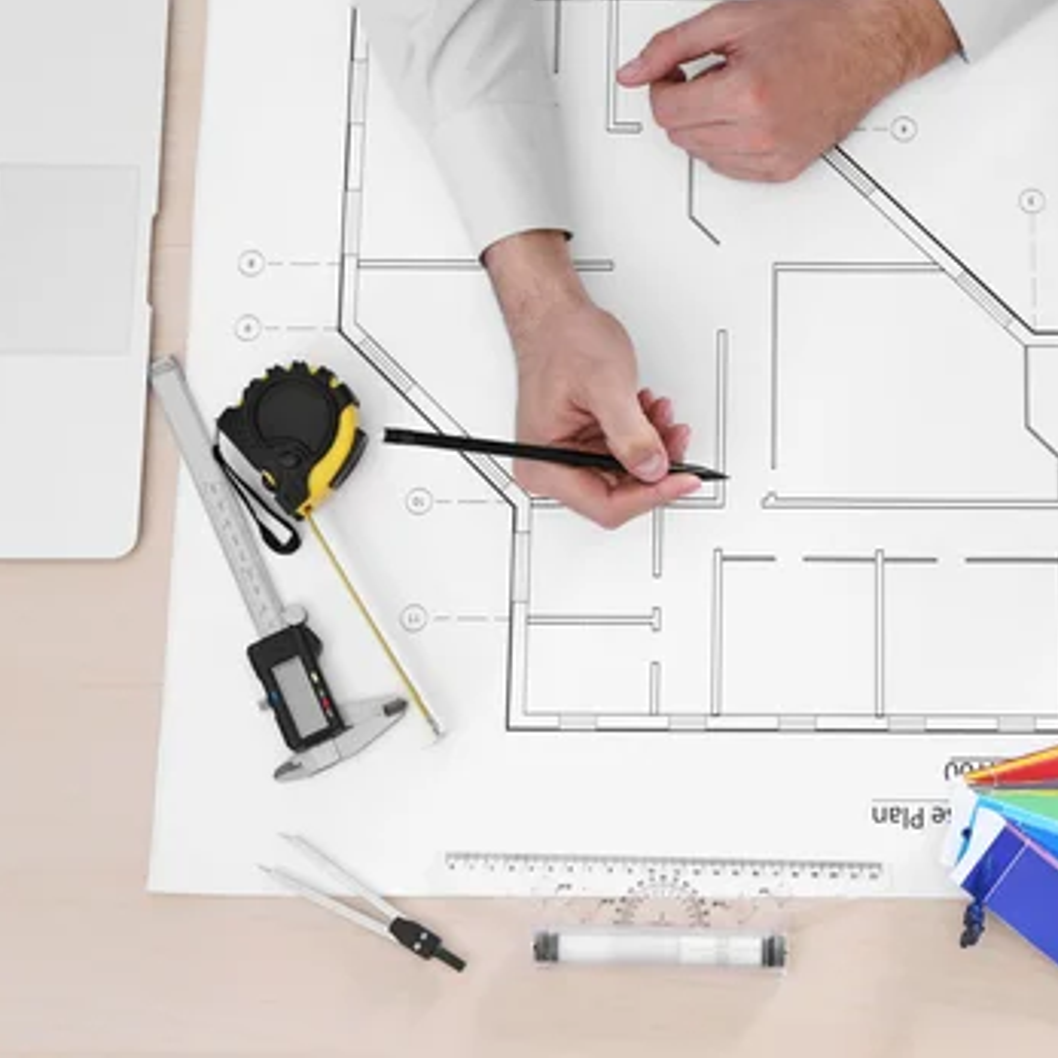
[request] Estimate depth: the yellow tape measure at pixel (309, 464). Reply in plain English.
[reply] Looking through the camera, the yellow tape measure at pixel (309, 464) is about 1146 mm away.
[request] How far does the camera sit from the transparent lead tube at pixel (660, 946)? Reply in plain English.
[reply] The distance from the camera to the transparent lead tube at pixel (660, 946) is 1114 mm.
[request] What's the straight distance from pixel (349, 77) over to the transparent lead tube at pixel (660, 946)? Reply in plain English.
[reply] As the crow flies, pixel (349, 77) to the transparent lead tube at pixel (660, 946) is 515 mm.
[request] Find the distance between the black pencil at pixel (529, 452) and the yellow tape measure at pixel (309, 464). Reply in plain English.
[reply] Straight-line distance, the black pencil at pixel (529, 452) to the yellow tape measure at pixel (309, 464): 129 mm.
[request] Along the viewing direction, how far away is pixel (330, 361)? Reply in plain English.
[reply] The photo places pixel (330, 361) at a depth of 1183 mm.
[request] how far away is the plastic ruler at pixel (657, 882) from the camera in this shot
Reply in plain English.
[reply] The distance between the lens and the plastic ruler at pixel (657, 882) is 1129 mm.
